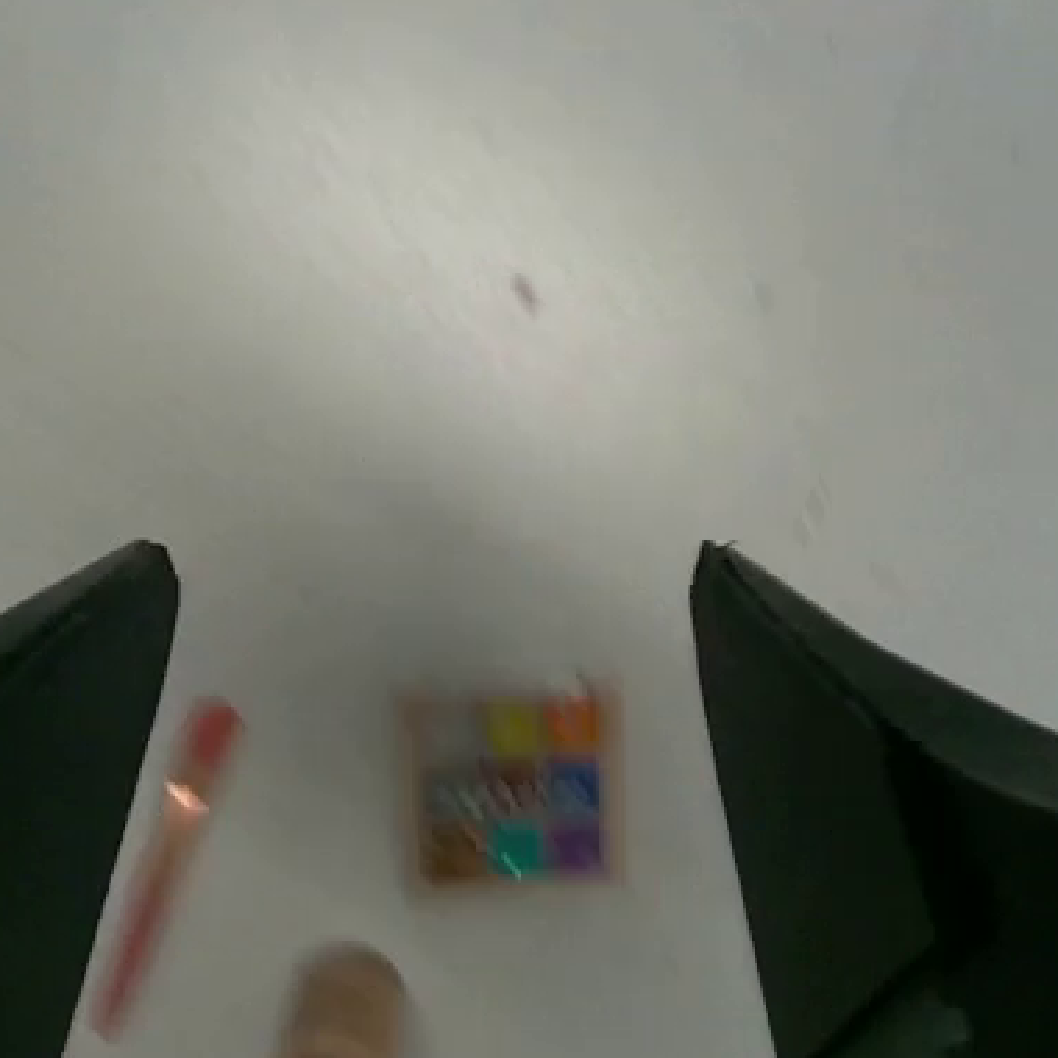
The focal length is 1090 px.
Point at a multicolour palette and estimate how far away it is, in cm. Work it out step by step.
Position in the image: (510, 775)
Edge pixels: (411, 795), (616, 785)
Apparent size = sqrt((616 - 411)^2 + (795 - 785)^2) = 205 px
Real size: about 6.5 cm
Depth = focal length * real size / apparent size = 1090 * 6.5 / 205 = 34.6 cm
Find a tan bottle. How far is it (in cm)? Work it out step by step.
Position in the image: (343, 1034)
Edge pixels: (291, 1018), (400, 1027)
Apparent size = sqrt((400 - 291)^2 + (1027 - 1018)^2) = 109 px
Real size: about 3.3 cm
Depth = focal length * real size / apparent size = 1090 * 3.3 / 109 = 33.0 cm
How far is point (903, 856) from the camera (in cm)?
7.7
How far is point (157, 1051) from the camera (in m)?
0.35
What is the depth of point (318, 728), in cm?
34.3
